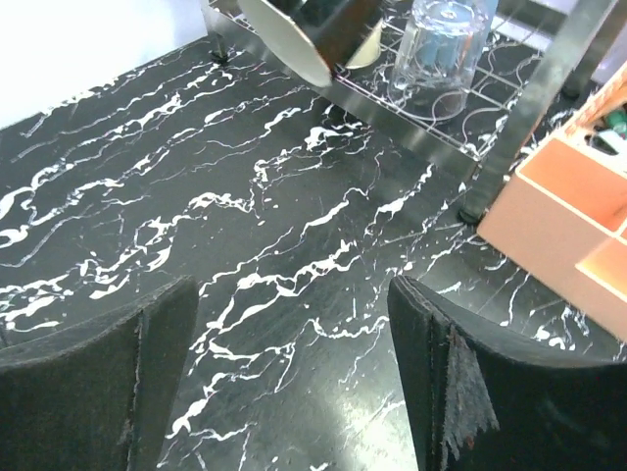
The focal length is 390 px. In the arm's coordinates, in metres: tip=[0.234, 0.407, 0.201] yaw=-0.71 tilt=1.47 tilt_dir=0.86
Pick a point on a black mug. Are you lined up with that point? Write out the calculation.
Black mug: pixel (314, 34)
Where the gripper would land if lowered vertically: (305, 391)
Error right in the image ≈ 0.012 m
Error up in the image ≈ 0.176 m
Image right, in the arm's axes = (cos(yaw), sin(yaw)) = (cos(-0.71), sin(-0.71)) = (0.758, -0.652)
Image up, in the arm's axes = (-sin(yaw), cos(yaw)) = (0.652, 0.758)
Move = error right * image right + error up * image up = 0.012 * (0.758, -0.652) + 0.176 * (0.652, 0.758) = (0.124, 0.126) m
Goal = tip + move = (0.234, 0.407) + (0.124, 0.126) = (0.358, 0.533) m
Length of the move = sqrt(0.124^2 + 0.126^2) = 0.177 m
Lined up (within 0.02 m)? 0.177 >= 0.02, so no
